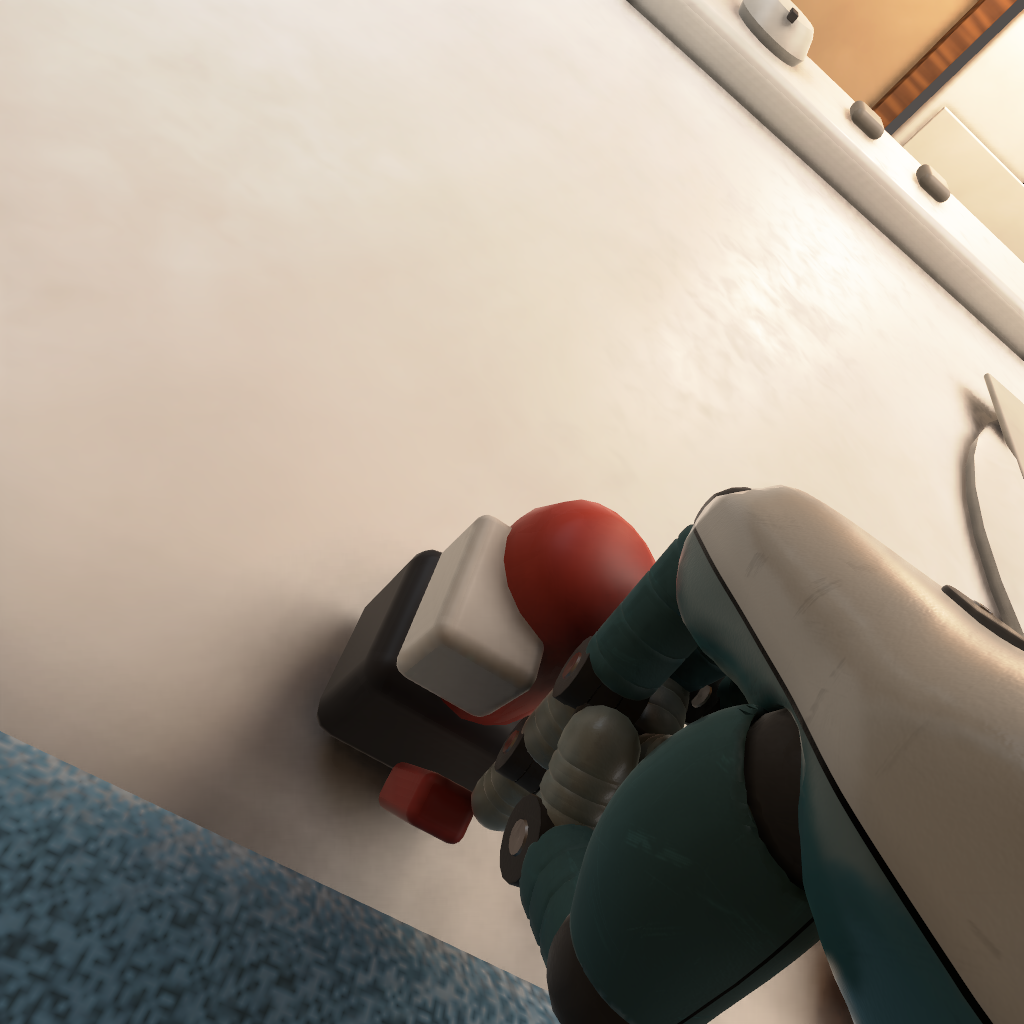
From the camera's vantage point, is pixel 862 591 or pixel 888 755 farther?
pixel 862 591

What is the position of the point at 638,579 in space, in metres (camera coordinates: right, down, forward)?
(0.029, 0.016, 0.175)

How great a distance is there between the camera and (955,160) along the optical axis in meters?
2.394

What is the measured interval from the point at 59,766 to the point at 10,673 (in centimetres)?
6.3

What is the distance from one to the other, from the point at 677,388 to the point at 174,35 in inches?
13.06

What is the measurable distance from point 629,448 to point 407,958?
29.3 cm

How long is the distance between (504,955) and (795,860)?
17.8 centimetres

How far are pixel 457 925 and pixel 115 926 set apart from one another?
0.394 ft

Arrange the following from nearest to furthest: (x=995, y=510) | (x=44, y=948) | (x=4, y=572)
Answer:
(x=44, y=948), (x=4, y=572), (x=995, y=510)

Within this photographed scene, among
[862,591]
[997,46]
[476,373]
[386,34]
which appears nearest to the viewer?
[862,591]

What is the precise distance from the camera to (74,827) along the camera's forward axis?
0.467ft

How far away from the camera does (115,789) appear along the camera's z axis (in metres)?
0.157

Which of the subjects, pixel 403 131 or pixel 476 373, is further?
pixel 403 131

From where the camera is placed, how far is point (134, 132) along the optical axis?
32.7 centimetres

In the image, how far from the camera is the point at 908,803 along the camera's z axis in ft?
0.237

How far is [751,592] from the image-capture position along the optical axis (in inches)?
4.37

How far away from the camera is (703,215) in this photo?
25.73 inches

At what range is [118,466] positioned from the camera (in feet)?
0.804

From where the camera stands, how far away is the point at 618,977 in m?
0.101

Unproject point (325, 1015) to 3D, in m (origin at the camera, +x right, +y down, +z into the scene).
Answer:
(-0.036, 0.098, 0.147)

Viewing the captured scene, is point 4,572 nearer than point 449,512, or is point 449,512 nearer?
point 4,572

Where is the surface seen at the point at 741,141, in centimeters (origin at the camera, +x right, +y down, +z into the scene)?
(25.5, -41.2, 83.5)

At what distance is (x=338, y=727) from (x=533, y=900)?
0.105 metres
